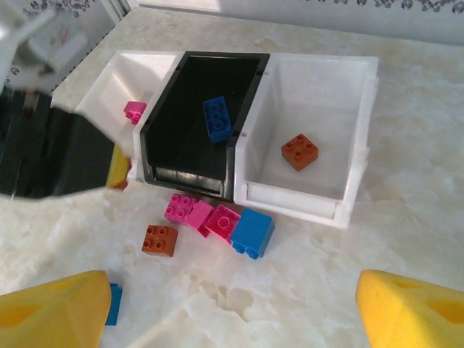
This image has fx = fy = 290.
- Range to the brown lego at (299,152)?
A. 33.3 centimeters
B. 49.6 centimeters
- A
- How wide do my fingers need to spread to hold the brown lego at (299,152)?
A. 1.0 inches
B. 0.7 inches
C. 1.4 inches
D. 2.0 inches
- C
